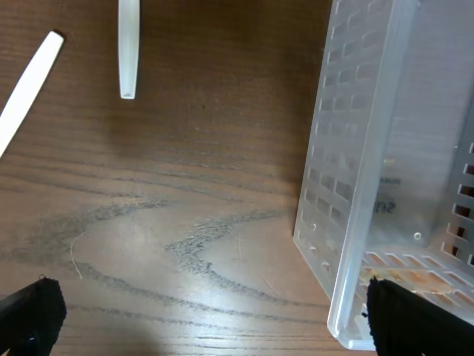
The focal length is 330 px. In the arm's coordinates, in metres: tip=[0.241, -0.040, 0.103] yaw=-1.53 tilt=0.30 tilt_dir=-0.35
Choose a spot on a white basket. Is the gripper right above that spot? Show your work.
White basket: at (414, 217)
Spot straight below the gripper: (189, 202)
Offset right in the image ≈ 0.155 m
Offset up in the image ≈ -0.012 m
Image right, in the arm's axes = (cos(yaw), sin(yaw)) = (cos(-1.53), sin(-1.53)) = (0.041, -0.999)
Image up, in the arm's axes = (-sin(yaw), cos(yaw)) = (0.999, 0.041)
Move = offset right × image right + offset up × image up = 0.155 × (0.041, -0.999) + (-0.012) × (0.999, 0.041) = (-0.006, -0.155) m
Goal = tip + move = (0.241, -0.040) + (-0.006, -0.155) = (0.235, -0.195) m
Distance to move = √((-0.006)² + (-0.155)²) = 0.155 m
Lined up (within 0.02 m)? 0.155 ≥ 0.02, so no
